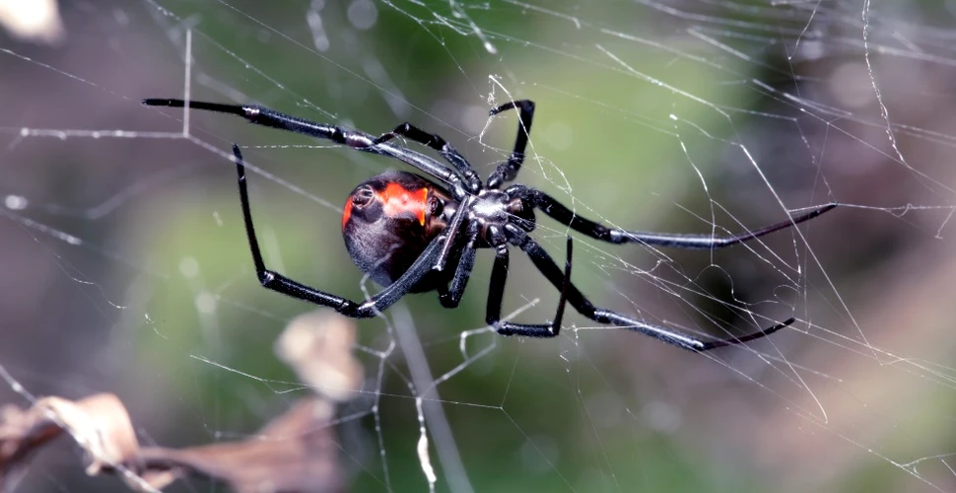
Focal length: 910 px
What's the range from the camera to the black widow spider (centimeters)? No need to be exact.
roughly 5 cm
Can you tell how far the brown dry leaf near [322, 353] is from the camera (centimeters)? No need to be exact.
roughly 7 cm
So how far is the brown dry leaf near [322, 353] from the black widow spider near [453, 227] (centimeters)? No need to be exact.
roughly 2 cm
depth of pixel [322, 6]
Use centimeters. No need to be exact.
roughly 8 cm
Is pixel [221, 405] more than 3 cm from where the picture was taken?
yes
